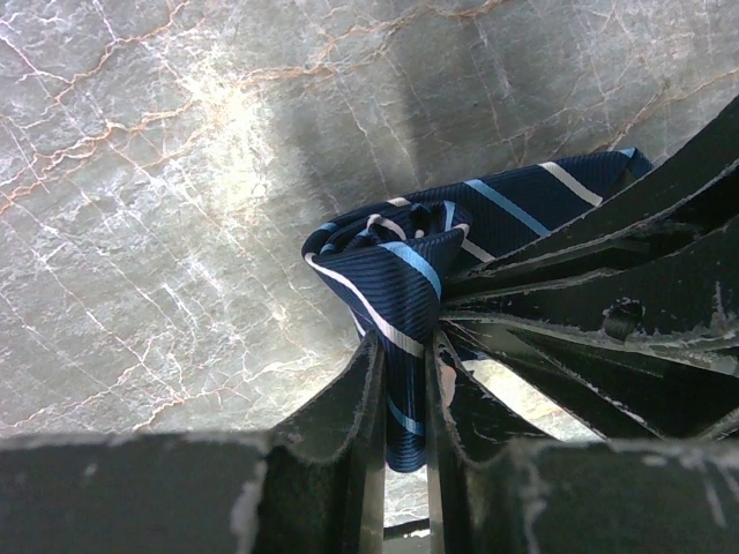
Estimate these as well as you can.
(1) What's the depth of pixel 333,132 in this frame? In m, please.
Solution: 0.150 metres
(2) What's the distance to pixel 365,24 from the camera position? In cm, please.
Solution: 13.8 centimetres
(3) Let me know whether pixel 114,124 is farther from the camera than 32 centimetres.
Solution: no
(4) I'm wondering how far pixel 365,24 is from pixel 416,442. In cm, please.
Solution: 11.3 centimetres
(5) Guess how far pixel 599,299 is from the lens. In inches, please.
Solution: 3.9 inches
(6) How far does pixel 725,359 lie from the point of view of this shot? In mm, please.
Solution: 78 millimetres
